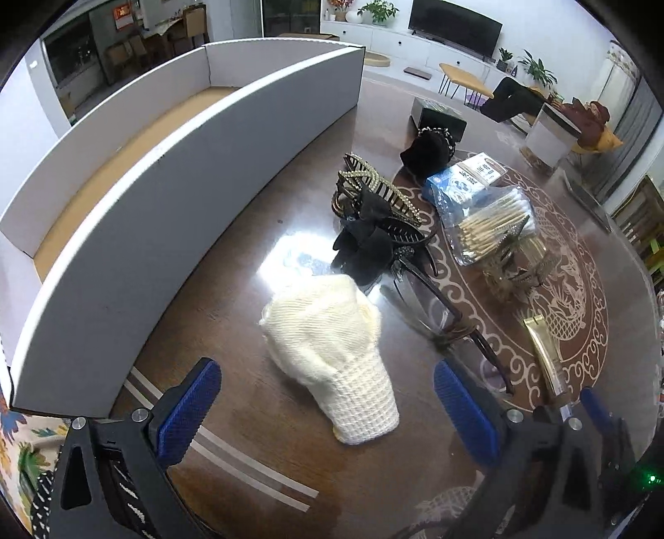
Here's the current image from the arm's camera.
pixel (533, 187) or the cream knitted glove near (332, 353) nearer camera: The cream knitted glove near (332, 353).
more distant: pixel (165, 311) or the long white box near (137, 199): Pixel (165, 311).
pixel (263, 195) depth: 25.3 cm.
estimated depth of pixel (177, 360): 18.0 cm.
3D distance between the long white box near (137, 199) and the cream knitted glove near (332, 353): 15.9 cm.
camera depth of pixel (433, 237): 23.8 cm.
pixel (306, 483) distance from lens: 14.7 cm.
